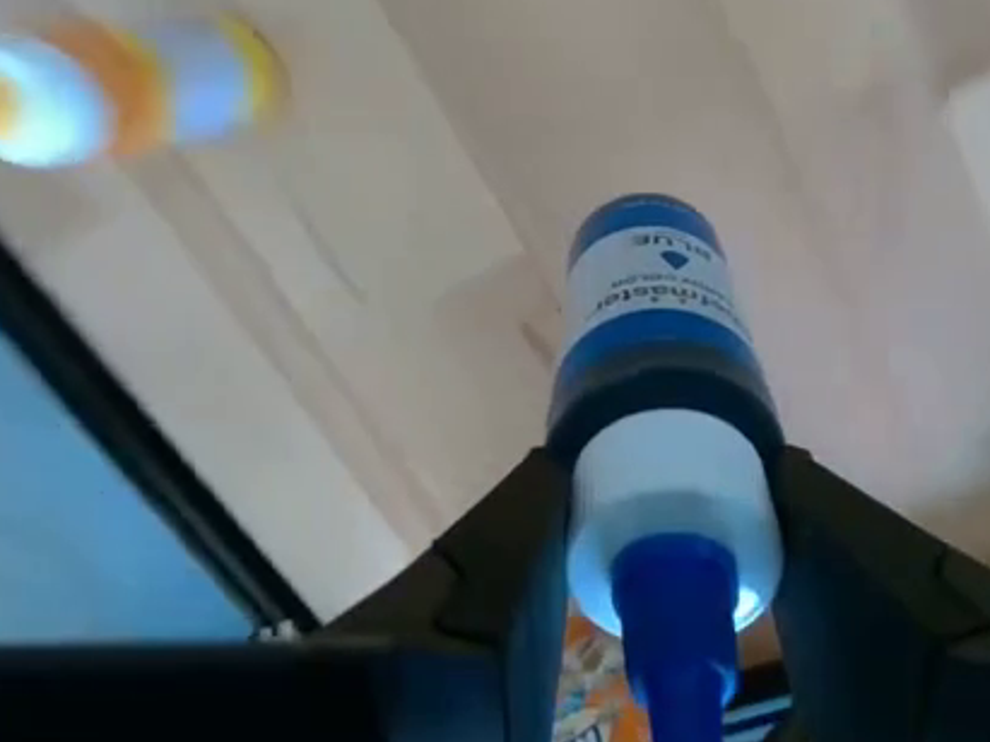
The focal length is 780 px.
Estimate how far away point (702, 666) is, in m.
0.077
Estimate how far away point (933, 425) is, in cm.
28.2
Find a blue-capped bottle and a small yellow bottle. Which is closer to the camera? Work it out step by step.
Blue-capped bottle: at (661, 427), depth ≈ 9.4 cm
Small yellow bottle: at (87, 90), depth ≈ 18.7 cm
Comparison: 9.4 < 18.7
Answer: blue-capped bottle
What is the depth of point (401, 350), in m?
0.302
